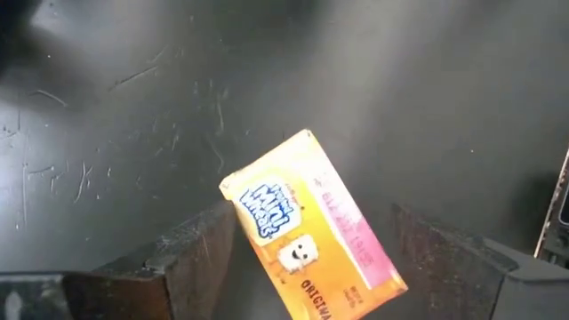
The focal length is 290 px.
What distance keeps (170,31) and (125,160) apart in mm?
118

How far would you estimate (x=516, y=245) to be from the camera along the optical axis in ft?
0.74

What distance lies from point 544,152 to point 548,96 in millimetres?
49

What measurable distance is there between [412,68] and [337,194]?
188mm

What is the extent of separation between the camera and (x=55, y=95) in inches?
9.62

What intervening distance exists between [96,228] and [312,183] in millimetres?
207

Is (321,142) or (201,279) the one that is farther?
(321,142)

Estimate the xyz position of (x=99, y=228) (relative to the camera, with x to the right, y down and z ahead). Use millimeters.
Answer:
(-151, 53, 230)

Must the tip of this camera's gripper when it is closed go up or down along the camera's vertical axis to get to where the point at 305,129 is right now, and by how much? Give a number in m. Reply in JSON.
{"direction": "up", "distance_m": 0.047}

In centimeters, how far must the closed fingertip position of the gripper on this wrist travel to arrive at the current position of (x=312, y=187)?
1.0

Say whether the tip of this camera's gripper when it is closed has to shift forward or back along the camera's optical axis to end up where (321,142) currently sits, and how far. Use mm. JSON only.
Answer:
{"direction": "forward", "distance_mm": 128}

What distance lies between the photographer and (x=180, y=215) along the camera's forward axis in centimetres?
23.1

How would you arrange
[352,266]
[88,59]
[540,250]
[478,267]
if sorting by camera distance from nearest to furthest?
[478,267], [352,266], [540,250], [88,59]

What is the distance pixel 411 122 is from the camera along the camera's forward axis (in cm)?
24.0

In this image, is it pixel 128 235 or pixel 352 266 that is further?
pixel 128 235

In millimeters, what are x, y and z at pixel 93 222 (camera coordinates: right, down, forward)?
(-156, 48, 230)

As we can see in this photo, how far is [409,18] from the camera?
0.25 metres

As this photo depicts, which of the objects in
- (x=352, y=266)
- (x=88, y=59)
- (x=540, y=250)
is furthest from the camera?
(x=88, y=59)

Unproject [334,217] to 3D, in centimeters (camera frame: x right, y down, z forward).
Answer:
(1.8, 2.1, 10.9)

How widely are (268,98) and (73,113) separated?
166 millimetres

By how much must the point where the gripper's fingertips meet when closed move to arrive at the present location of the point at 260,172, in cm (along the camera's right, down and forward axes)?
(-2.1, -1.5, 0.3)

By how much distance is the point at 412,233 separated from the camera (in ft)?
0.29

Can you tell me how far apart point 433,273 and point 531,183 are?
218 millimetres

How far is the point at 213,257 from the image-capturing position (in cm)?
8.4

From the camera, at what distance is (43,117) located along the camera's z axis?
24.2 cm

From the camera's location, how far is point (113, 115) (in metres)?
0.24
